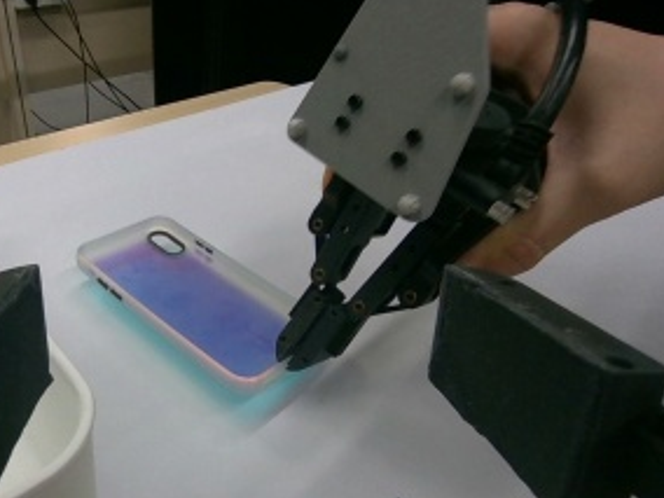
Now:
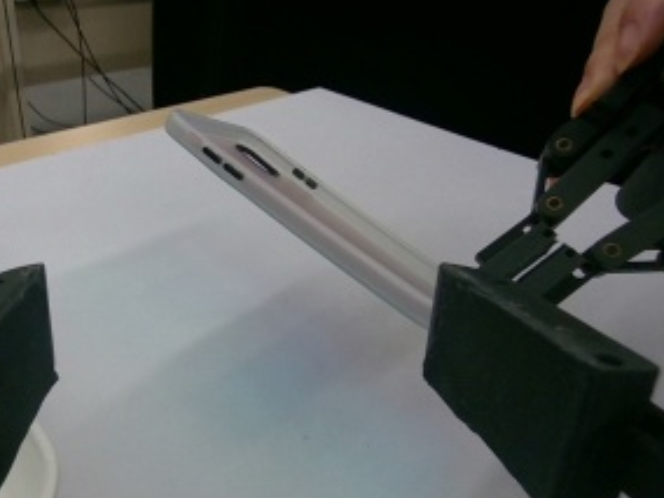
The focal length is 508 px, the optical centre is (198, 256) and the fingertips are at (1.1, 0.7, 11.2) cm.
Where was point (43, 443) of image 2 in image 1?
[75, 377]
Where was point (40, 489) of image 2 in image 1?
[75, 423]
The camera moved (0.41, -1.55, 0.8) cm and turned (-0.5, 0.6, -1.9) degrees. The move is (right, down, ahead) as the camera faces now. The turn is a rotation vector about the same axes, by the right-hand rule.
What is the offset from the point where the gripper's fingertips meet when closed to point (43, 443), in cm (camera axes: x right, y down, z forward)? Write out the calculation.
Match in image 1: (75, 377)
Lens distortion: small
Corrected for the turn = (75, 377) rotated by (0.5, -0.6, 1.9) degrees = (66, 368)
Parallax in y = 368 − 443 = -75 px
Pixels from centre = 368 − 256 = 112 px
Depth = (focal length × move down − pixels from centre × move ahead) ÷ parallax = (508 × (-1.55) − 112 × 0.8) ÷ (-75) = (-787.4 − 89.6) ÷ (-75) = -877 ÷ (-75) = 11.7 cm
Right of the camera = (x − centre x) × depth ÷ focal length = (43 − 198) × 11.7 ÷ 508 = -3.6 cm
Down from the camera = (y − centre y) × depth ÷ focal length = (443 − 256) × 11.7 ÷ 508 = 4.3 cm
Offset = (right, down, depth) − fingertips = (-3.6, 4.3, 11.7) − (1.1, 0.7, 11.2) = (-4.7, 3.6, 0.5) cm
Would the fingertips close on that exact spot? no
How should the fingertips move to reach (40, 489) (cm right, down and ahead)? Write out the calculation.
Match in image 1: (75, 423)
Lens distortion: small
Corrected for the turn = (75, 423) rotated by (0.5, -0.6, 1.9) degrees = (64, 414)
Parallax in y = 414 − 489 = -75 px
Pixels from centre = 414 − 256 = 158 px
Depth = (focal length × move down − pixels from centre × move ahead) ÷ parallax = (508 × (-1.55) − 158 × 0.8) ÷ (-75) = (-787.4 − 126.4) ÷ (-75) = -913.8 ÷ (-75) = 12.2 cm
Right of the camera = (x − centre x) × depth ÷ focal length = (40 − 198) × 12.2 ÷ 508 = -3.8 cm
Down from the camera = (y − centre y) × depth ÷ focal length = (489 − 256) × 12.2 ÷ 508 = 5.6 cm
Offset = (right, down, depth) − fingertips = (-3.8, 5.6, 12.2) − (1.1, 0.7, 11.2) = (-4.9, 4.9, 1.0) cm
Would the fingertips close on that exact spot? no
